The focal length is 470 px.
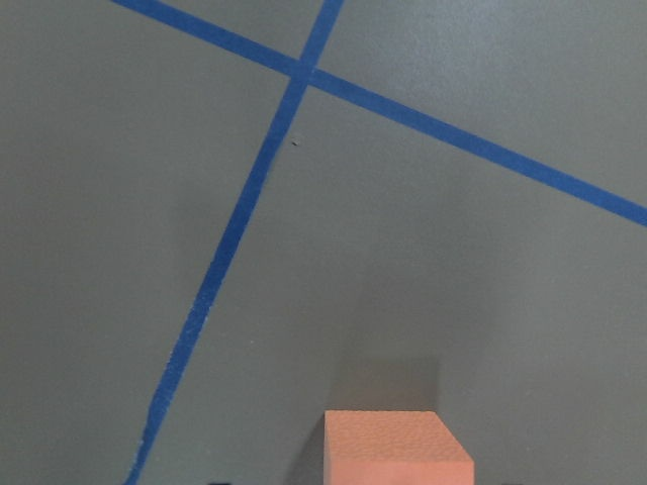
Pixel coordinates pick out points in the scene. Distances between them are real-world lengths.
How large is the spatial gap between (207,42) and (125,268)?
0.426ft

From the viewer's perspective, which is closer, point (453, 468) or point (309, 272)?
point (453, 468)

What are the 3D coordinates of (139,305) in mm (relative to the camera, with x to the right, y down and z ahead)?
(-99, 35, 251)

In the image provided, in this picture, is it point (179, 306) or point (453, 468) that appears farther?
point (179, 306)

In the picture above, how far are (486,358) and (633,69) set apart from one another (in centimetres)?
18.4

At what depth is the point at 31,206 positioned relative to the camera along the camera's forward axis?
248mm

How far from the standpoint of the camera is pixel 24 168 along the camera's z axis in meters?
0.25

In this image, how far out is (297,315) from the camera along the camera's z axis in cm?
25.4

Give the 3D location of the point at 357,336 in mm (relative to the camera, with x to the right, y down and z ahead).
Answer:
(18, 53, 256)

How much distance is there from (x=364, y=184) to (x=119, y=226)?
13.4cm

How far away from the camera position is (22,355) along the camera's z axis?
9.75 inches

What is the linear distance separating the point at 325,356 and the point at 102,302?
123 millimetres

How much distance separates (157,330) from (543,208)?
0.732ft

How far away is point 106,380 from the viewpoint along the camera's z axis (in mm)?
250

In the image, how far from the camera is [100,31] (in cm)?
25.0

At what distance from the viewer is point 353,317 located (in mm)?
256

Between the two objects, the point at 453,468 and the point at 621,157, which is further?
the point at 621,157

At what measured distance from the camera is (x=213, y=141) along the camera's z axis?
253 mm

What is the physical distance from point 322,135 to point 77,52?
13.9 cm

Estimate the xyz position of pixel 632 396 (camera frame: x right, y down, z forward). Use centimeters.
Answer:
(17.5, 8.9, 26.3)

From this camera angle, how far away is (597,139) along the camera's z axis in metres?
0.26
